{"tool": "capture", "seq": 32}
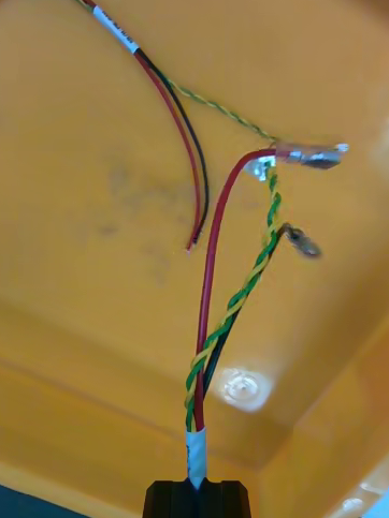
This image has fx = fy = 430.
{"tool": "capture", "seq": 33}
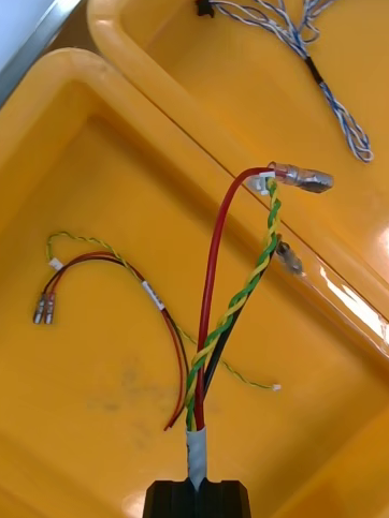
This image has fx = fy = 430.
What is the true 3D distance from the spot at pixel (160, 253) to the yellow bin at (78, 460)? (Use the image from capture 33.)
17.2 cm
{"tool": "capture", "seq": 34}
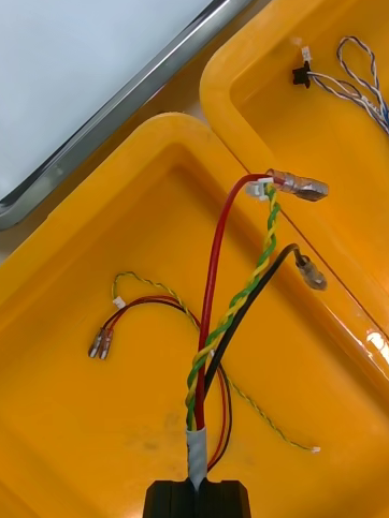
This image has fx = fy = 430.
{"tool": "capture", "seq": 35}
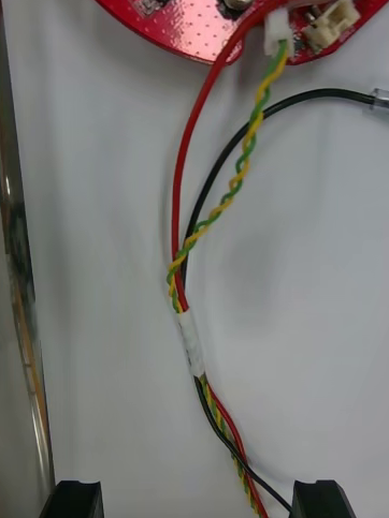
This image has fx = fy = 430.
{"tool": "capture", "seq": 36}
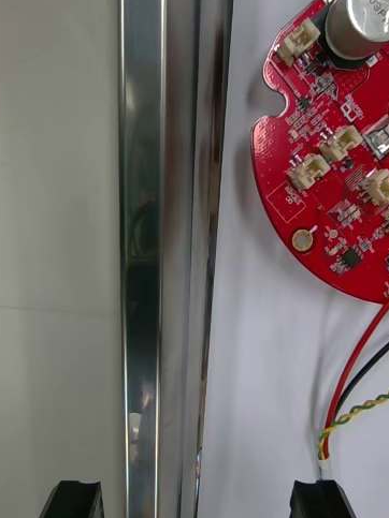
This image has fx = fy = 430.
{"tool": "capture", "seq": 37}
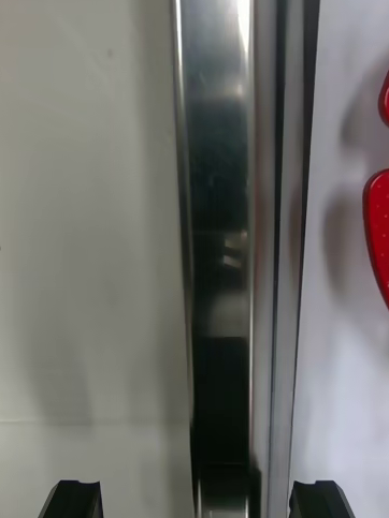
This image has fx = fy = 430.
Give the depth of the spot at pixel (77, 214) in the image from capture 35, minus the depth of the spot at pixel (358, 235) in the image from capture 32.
-10.3 cm
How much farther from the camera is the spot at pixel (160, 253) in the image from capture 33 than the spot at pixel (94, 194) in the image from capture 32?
7.5 cm
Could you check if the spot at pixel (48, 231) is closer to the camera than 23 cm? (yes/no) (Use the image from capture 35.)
yes
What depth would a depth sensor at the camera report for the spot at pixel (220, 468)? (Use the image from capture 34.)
31.0 cm
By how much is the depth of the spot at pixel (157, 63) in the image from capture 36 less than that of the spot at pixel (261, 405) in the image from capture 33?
21.9 cm
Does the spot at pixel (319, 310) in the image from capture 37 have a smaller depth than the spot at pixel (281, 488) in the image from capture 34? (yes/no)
yes
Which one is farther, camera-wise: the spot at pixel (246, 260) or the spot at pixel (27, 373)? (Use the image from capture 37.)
the spot at pixel (27, 373)
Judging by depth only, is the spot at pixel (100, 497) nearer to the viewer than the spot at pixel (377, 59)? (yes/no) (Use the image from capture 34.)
no
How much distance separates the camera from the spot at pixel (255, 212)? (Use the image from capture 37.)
6.1 cm
